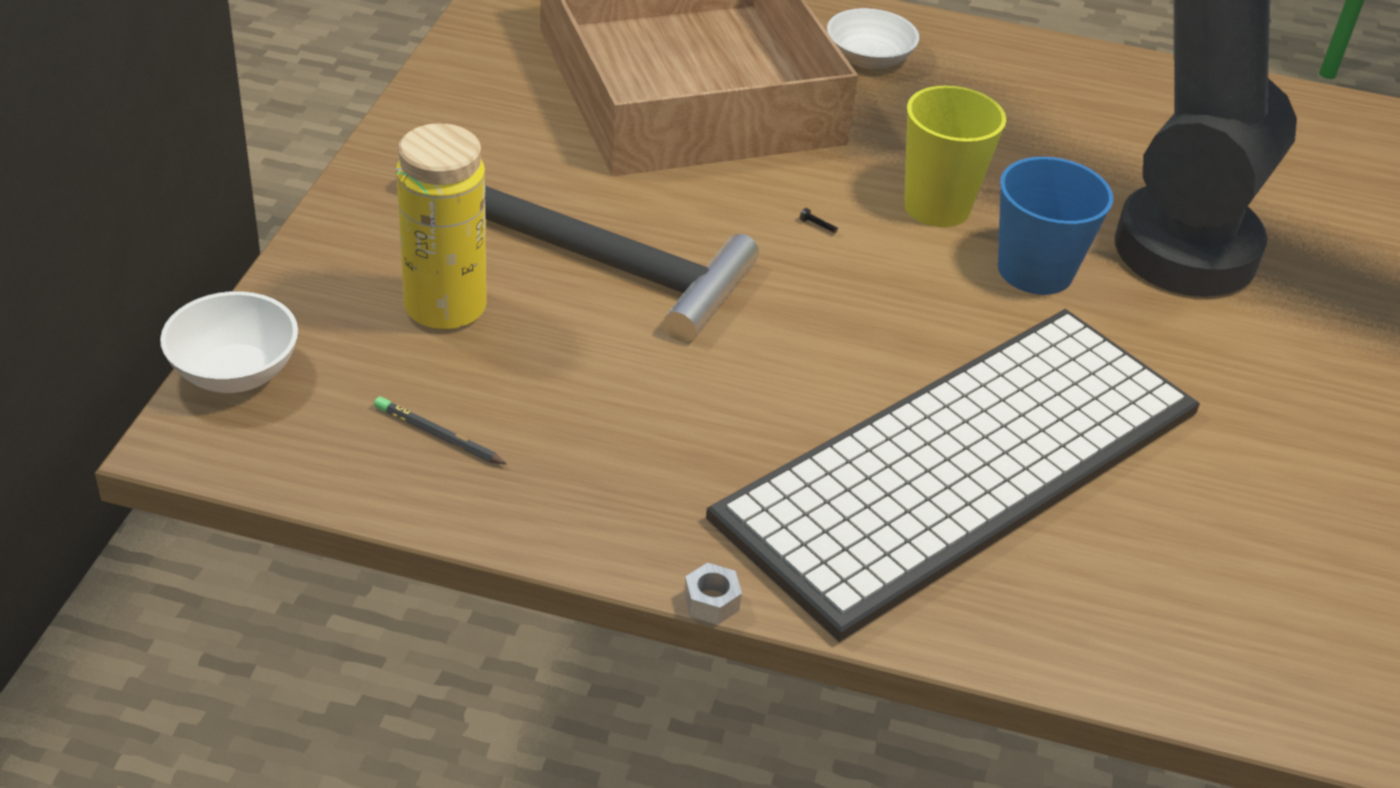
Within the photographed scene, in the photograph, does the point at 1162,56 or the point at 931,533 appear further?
the point at 1162,56

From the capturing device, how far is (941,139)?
1.325 meters

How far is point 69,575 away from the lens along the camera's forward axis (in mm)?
1822

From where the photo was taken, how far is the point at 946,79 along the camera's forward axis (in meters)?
1.560

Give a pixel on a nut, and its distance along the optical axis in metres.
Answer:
[715,582], 1.084 metres

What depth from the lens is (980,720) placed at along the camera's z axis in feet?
3.481

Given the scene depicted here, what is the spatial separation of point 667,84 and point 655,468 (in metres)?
0.476

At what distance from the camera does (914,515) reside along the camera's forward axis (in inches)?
44.44

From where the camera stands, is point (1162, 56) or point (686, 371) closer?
point (686, 371)

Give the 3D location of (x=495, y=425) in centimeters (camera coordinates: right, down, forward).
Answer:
(-14.2, 2.2, 118.6)

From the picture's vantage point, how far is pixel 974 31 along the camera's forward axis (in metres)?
1.627

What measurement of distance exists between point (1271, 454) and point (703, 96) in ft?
1.711

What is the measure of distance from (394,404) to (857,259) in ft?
1.290

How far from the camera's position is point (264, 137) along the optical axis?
8.133 feet

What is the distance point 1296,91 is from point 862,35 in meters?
0.406

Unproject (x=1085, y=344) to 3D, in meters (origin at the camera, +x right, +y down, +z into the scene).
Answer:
(0.286, -0.037, 1.270)

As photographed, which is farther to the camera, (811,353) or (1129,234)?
(1129,234)

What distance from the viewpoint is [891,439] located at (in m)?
1.184

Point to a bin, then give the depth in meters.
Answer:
(699, 62), 1.545 meters
